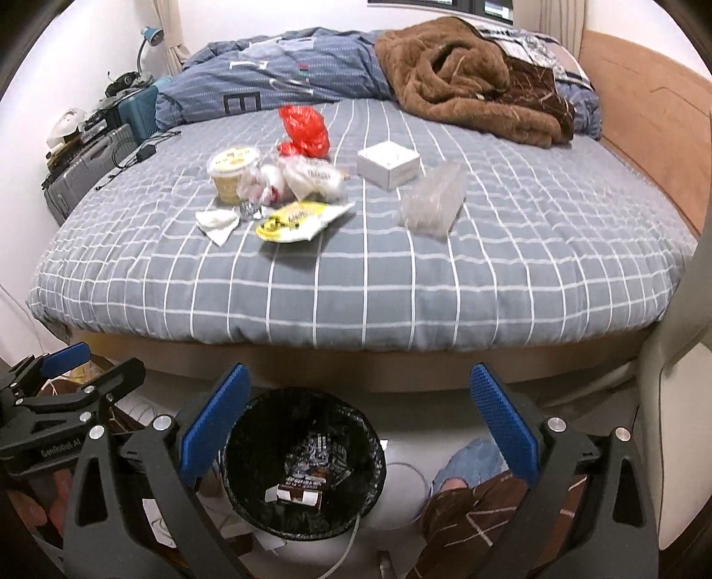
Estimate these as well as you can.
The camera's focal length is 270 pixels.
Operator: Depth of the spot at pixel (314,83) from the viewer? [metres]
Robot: 0.75 m.
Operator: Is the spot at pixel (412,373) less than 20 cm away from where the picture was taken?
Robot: Nope.
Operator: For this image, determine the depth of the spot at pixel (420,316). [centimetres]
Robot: 27 cm.
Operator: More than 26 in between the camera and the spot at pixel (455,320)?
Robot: Nope.
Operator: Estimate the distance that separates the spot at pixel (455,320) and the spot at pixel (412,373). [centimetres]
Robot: 15 cm.
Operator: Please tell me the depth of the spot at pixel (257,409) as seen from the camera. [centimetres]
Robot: 44 cm.
